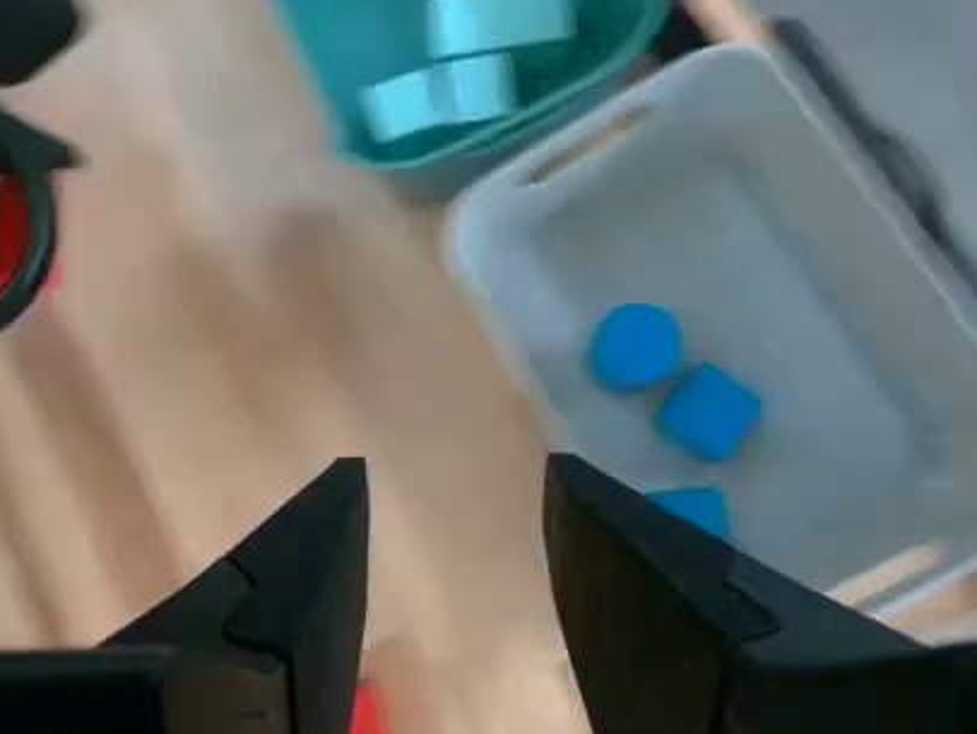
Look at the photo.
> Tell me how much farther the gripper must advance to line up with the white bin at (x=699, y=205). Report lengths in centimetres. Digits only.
26.5
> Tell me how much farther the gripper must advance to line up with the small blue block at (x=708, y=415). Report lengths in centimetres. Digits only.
19.0
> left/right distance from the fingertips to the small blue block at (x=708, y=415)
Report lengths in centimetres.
right by 11.7
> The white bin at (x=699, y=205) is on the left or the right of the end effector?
right
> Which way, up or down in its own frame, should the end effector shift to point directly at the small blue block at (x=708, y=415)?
down
